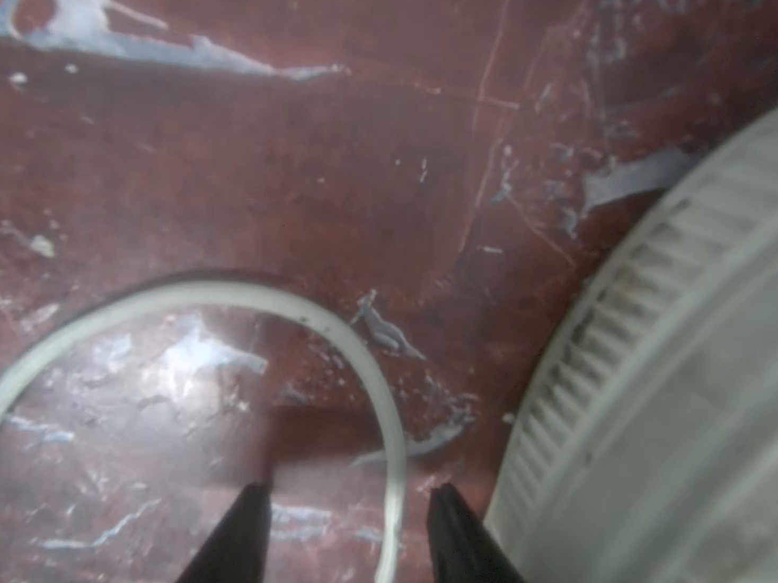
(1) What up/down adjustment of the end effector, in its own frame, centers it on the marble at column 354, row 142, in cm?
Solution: The gripper should go 8.1 centimeters up.
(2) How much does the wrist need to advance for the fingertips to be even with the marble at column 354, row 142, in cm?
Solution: 2.1 centimeters from the fingertips.
